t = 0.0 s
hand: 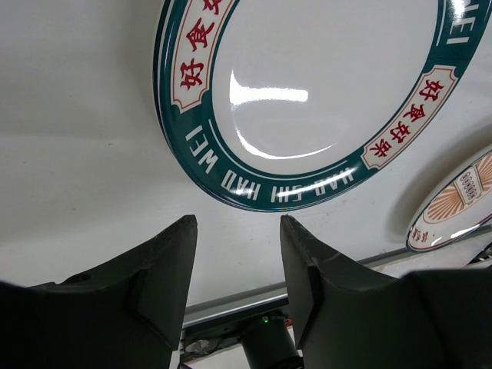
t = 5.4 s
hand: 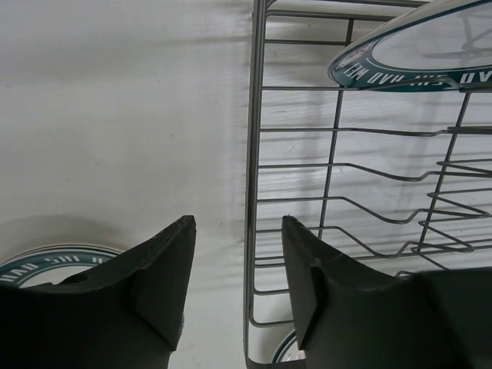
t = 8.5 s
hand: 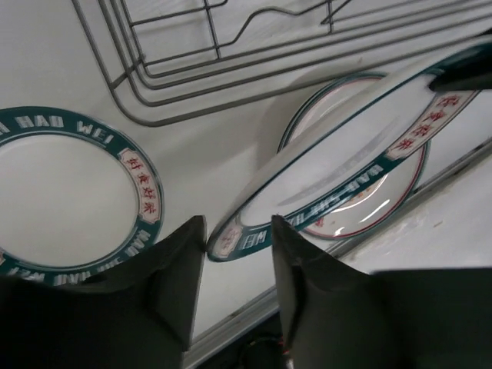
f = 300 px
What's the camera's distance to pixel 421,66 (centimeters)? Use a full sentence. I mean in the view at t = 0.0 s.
As far as I can tell, pixel 421,66 is 18.0 centimeters from the camera.
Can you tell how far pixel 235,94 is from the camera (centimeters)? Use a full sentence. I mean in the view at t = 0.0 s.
The camera's distance to pixel 235,94 comes out to 15.4 centimeters.
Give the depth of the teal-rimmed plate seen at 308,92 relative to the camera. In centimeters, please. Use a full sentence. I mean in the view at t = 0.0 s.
The teal-rimmed plate seen at 308,92 appears at a camera distance of 17.2 centimeters.
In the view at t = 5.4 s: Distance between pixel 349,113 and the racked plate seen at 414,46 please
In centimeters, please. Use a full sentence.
distance from pixel 349,113 to the racked plate seen at 414,46 is roughly 6.6 centimeters
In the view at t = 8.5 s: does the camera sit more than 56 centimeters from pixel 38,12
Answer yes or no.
no
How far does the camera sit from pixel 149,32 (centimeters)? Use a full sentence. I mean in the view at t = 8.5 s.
Measured from the camera, pixel 149,32 is 25.4 centimeters away.
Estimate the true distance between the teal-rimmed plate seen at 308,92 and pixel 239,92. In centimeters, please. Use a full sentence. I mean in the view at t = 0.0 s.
The segment joining the teal-rimmed plate seen at 308,92 and pixel 239,92 has a length of 4.3 centimeters.
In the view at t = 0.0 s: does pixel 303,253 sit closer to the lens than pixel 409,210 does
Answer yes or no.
yes
